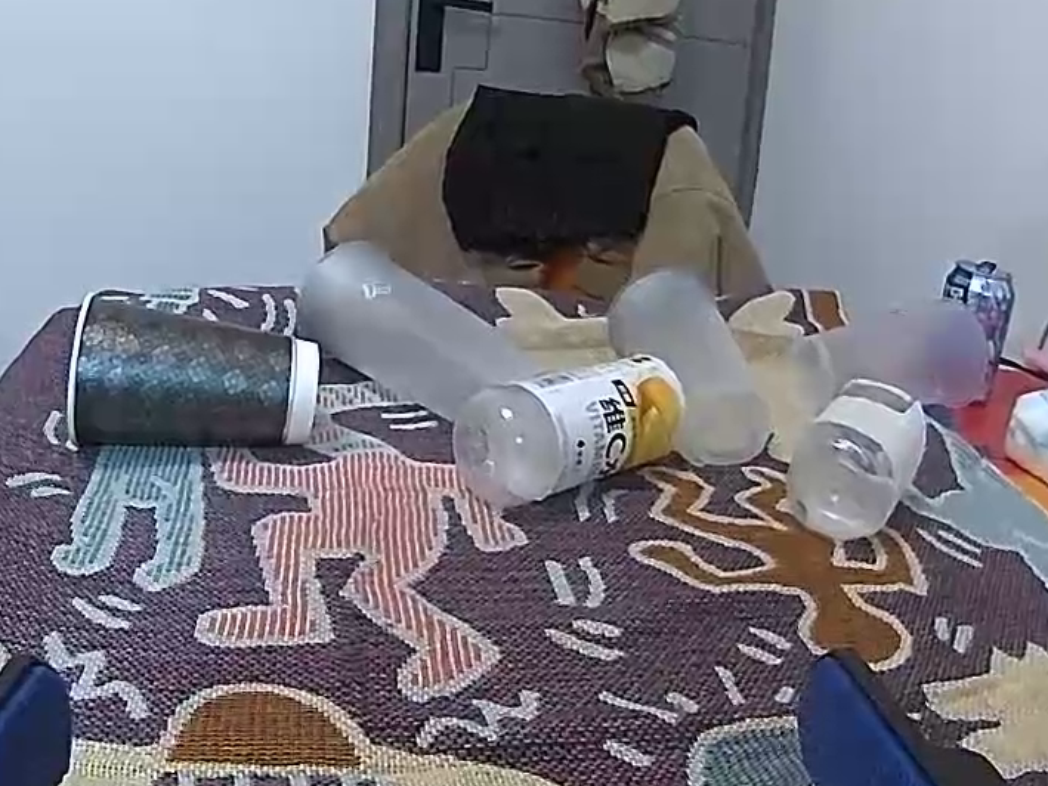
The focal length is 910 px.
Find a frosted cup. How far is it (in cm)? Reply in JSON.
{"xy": [407, 333], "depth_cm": 58.2}
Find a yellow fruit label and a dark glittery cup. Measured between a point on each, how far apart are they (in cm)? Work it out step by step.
Yellow fruit label: at (580, 429), depth ~ 46.3 cm
Dark glittery cup: at (191, 386), depth ~ 48.1 cm
Offset in the image plane ~ 20.7 cm
Depth offset = 48.1 - 46.3 = 1.8 cm
Distance = sqrt(offset in the image plane**2 + depth offset**2) = sqrt(20.7**2 + 1.8**2) = 20.8 cm
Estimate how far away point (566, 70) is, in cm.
184.5
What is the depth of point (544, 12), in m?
1.787
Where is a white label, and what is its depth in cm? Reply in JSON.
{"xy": [886, 423], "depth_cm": 45.9}
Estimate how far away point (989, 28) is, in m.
1.165
